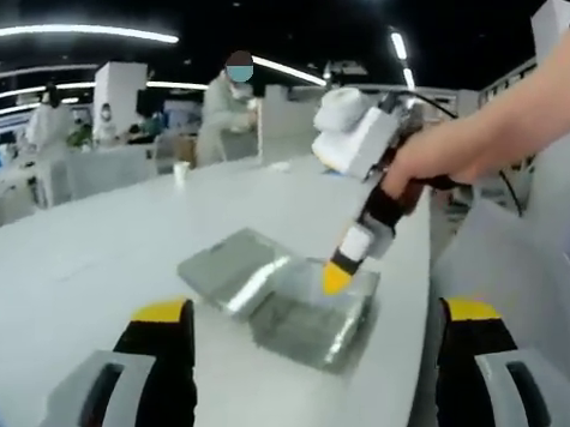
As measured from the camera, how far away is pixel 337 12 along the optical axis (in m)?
2.79

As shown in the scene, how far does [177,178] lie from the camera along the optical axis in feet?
3.45

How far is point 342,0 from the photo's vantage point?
2.46 metres

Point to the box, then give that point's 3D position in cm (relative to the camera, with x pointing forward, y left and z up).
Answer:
[307,328], at (30.6, -2.6, -14.9)

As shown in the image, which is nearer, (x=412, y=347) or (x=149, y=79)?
(x=412, y=347)

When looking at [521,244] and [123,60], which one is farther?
[123,60]

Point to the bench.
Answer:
[73,274]

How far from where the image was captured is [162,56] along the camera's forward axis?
13.489 ft

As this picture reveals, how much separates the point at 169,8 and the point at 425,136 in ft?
13.15

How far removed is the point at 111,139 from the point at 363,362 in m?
4.18

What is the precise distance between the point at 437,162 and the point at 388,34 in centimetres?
449.4

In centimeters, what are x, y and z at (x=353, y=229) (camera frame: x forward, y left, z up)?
(20.4, -5.6, -1.4)

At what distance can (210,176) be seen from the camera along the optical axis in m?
1.19

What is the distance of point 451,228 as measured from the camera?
6.564ft

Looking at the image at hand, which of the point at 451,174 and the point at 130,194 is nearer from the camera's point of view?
the point at 451,174

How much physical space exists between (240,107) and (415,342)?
1.65 meters

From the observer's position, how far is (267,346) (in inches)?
10.94

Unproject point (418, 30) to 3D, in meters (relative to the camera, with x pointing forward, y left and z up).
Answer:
(2.867, -2.061, 2.892)

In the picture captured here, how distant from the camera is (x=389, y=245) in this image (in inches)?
8.21
